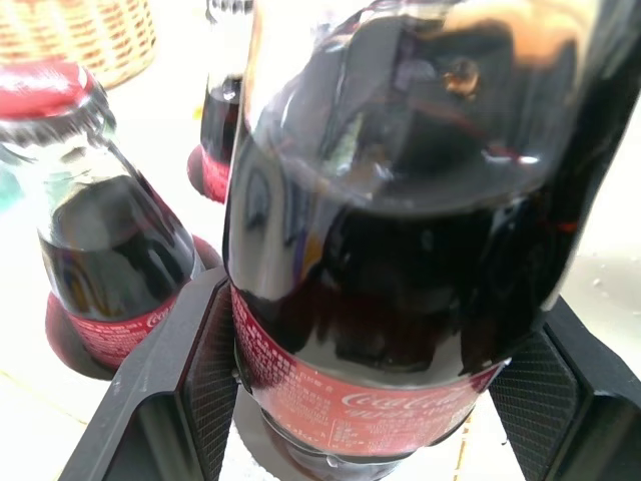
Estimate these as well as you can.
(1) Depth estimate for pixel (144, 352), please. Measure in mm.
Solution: Estimated at 65 mm.
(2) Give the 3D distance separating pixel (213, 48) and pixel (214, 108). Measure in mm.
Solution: Estimated: 25 mm.
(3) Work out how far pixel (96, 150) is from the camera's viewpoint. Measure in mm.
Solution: Pixel (96, 150) sits about 106 mm away.
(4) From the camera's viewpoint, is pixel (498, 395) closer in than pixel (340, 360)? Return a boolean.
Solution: false
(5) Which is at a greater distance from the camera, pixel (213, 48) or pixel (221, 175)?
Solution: The more distant is pixel (221, 175).
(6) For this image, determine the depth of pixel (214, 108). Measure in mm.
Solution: It's about 173 mm away.
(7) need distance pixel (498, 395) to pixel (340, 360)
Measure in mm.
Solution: Roughly 42 mm.
